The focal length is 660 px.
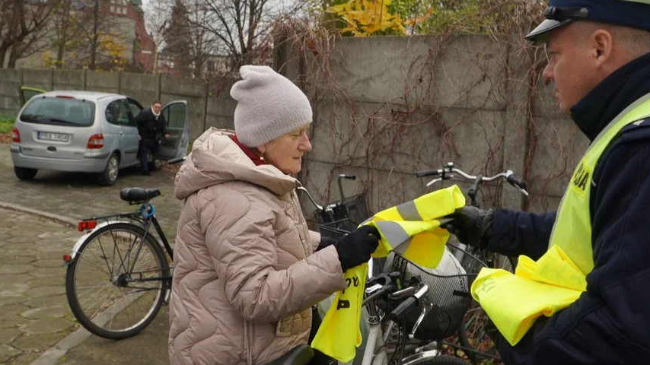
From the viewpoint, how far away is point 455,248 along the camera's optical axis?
13.6 ft

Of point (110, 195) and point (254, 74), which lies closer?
point (254, 74)

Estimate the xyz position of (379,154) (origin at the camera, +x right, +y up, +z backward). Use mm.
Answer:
(486, 248, -5832)

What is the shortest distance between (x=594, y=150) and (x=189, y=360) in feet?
5.11

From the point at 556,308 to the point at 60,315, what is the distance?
5.20 meters

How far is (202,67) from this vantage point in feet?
55.5

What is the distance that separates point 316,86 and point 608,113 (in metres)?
4.74

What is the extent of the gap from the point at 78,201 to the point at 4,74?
51.5 feet

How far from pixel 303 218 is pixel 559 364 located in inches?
51.6

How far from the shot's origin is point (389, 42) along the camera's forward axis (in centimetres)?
572

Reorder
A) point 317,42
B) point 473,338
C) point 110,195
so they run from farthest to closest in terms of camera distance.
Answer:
1. point 110,195
2. point 317,42
3. point 473,338

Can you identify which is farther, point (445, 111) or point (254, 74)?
point (445, 111)

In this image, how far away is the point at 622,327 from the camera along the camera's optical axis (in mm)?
1322

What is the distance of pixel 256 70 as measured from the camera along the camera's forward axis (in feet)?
8.44

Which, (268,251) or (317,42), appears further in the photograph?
(317,42)

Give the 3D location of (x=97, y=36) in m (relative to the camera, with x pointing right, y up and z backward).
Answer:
(-10.50, 6.77, -30.52)

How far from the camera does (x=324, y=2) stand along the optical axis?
6.96 meters

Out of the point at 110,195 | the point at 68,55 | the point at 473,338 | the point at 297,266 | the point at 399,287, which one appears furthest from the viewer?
the point at 68,55

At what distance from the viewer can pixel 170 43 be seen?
18538mm

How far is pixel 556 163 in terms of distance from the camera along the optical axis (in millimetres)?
4912

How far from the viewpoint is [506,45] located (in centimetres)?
503

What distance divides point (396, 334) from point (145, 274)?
3069 millimetres

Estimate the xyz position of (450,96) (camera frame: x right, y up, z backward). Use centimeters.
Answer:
(105, 71, -541)
